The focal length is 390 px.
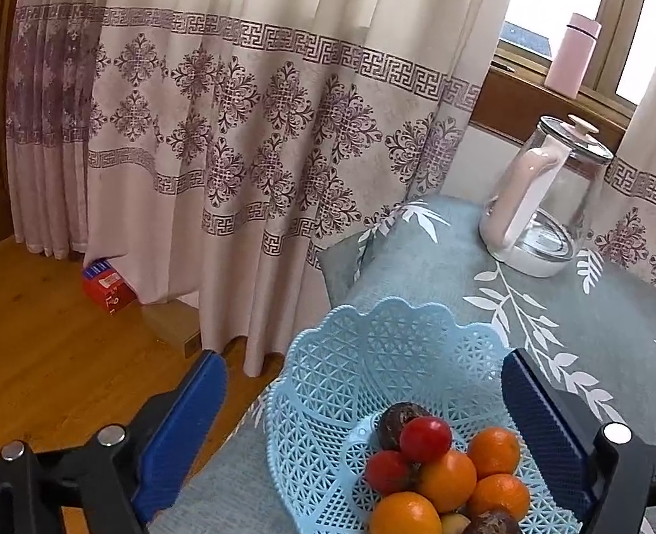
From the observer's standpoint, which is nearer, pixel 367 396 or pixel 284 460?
pixel 284 460

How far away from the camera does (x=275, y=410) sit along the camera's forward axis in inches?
7.19

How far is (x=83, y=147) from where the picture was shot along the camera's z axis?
1.045 meters

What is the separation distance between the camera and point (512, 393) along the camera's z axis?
0.334ft

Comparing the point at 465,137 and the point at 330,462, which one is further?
the point at 465,137

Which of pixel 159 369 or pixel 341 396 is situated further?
pixel 159 369

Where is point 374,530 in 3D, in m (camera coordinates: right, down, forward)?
(0.021, 0.137, 0.168)

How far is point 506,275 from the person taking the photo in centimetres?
44.9

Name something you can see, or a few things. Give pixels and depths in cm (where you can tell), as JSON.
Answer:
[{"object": "light blue lattice basket", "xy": [340, 343], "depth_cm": 24.6}, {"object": "glass kettle", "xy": [543, 203]}]

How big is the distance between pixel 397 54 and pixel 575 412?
635 mm

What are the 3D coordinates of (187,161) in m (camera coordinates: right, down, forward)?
(-0.356, -0.260, 0.908)

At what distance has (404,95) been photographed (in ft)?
1.972

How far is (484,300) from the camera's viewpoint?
0.389 m

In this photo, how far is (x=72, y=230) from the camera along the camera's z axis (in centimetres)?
120.8

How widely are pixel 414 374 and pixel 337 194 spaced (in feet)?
1.683

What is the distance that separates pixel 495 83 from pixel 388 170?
0.254 metres

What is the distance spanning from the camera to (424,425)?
7.83 inches

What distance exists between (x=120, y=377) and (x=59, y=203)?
646 mm
